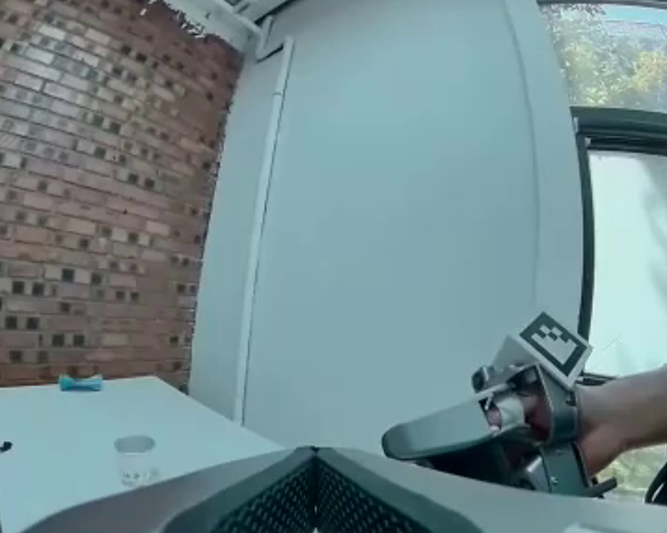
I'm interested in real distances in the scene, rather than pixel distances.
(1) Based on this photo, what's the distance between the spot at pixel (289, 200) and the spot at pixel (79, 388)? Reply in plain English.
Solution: The distance of the spot at pixel (289, 200) from the spot at pixel (79, 388) is about 0.968 m.
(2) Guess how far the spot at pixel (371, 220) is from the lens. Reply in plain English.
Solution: The camera depth at the spot at pixel (371, 220) is 0.820 m.
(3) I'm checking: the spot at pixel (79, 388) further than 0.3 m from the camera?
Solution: Yes
